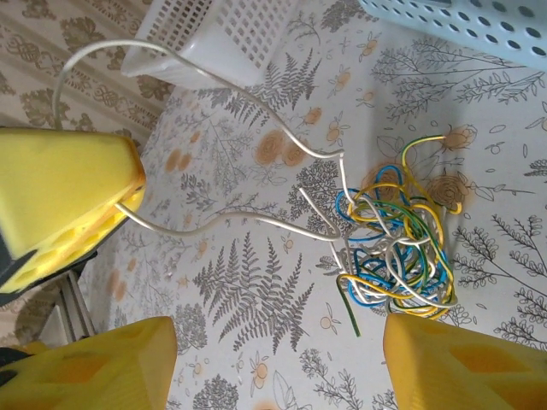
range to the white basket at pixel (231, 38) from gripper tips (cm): 32.5
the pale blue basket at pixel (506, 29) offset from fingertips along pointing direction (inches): 5.3
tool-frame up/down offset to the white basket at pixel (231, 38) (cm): up by 8.3
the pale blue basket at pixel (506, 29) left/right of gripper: right
